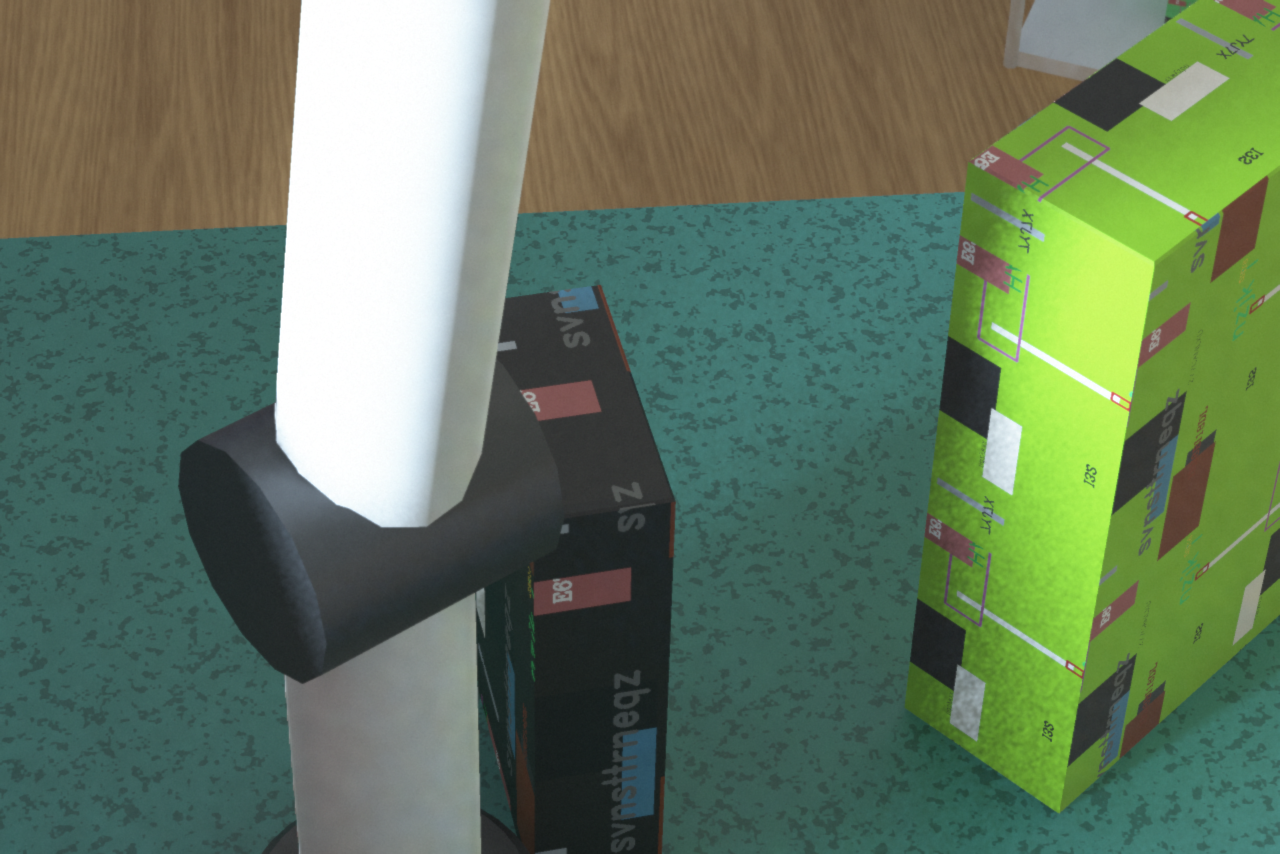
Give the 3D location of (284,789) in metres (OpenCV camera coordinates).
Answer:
(-0.109, 0.111, 0.960)

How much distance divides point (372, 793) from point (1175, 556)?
10.12 inches

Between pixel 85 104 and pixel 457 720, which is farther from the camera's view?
pixel 85 104

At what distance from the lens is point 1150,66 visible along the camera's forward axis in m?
0.87

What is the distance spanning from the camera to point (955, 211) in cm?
116.9

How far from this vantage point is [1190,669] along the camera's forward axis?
3.222ft

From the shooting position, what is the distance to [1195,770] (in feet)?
3.19

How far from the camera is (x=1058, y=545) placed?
2.927ft

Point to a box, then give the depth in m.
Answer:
(583,598), 0.842 m

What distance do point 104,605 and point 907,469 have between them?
0.27 metres

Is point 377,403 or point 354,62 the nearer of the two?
point 354,62

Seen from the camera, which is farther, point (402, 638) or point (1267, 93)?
point (1267, 93)

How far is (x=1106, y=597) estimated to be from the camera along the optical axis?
898mm

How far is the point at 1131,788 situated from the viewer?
0.97 m

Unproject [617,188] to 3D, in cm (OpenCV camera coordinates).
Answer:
(-1.9, -20.2, 265.2)

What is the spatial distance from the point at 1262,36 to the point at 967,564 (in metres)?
0.18

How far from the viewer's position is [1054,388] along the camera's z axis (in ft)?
2.82

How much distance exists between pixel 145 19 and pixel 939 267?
5.853ft
